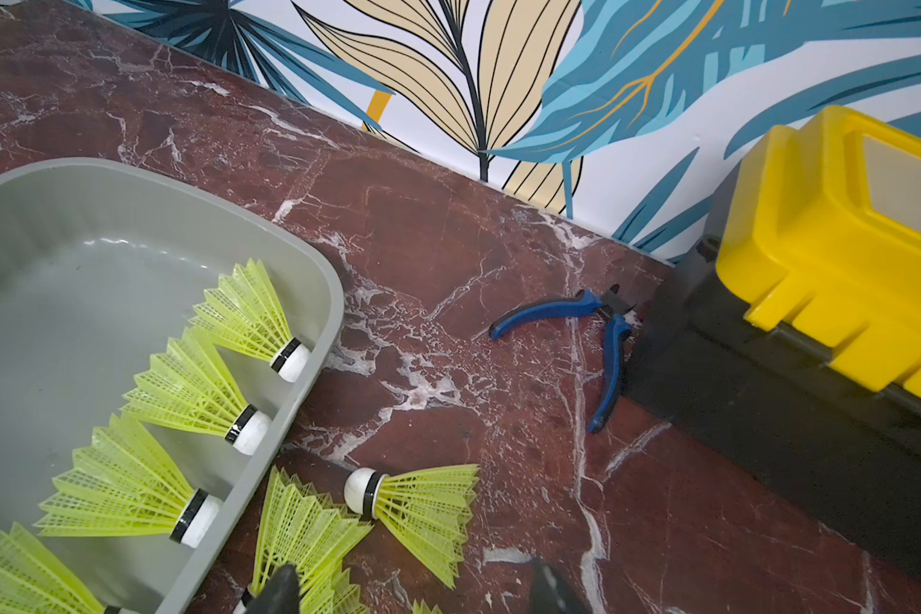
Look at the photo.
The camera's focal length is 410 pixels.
If a laser dot intended for the pinched shuttlecock at x=420, y=501 fell on the neon yellow-green plastic shuttlecock at x=123, y=494, would the dot be off to the right or left of where it should be? left
If paper is unrolled rightward across the image from beyond both, which of the pinched shuttlecock at x=420, y=501 or the neon yellow-green plastic shuttlecock at x=123, y=494 vanishes under it second? the pinched shuttlecock
Which side of the shallow grey-beige plastic tray at x=14, y=305 do I nudge, left or right, so it ends up closer to the middle of the image? left
